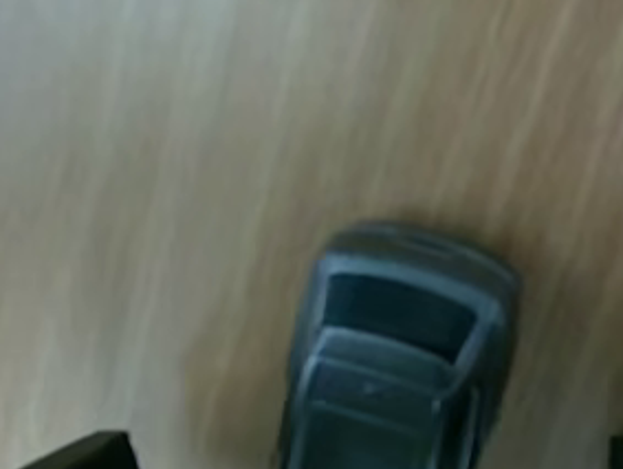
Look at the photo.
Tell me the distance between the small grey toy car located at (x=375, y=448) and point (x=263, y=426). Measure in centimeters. 3.1 cm.
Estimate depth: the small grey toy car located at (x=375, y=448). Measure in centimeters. 10.1 cm.
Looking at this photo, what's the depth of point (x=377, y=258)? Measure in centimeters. 10.3 cm.
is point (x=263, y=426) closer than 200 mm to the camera Yes.
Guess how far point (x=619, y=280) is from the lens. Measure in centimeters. 10.3 cm.
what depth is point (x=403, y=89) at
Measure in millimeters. 102 mm.
